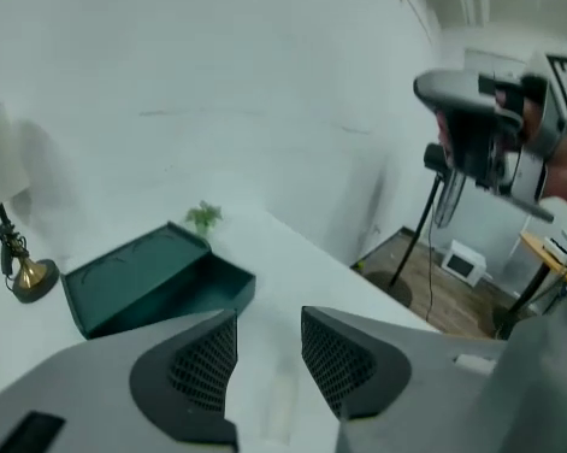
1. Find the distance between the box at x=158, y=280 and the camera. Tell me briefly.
In this image, the depth of the box at x=158, y=280 is roughly 24.9 cm.
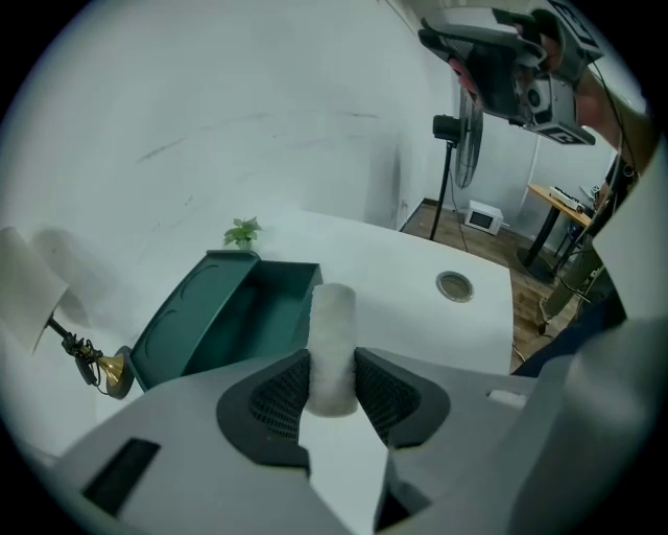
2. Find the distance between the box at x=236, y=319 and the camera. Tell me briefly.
In this image, the depth of the box at x=236, y=319 is roughly 21.9 cm.
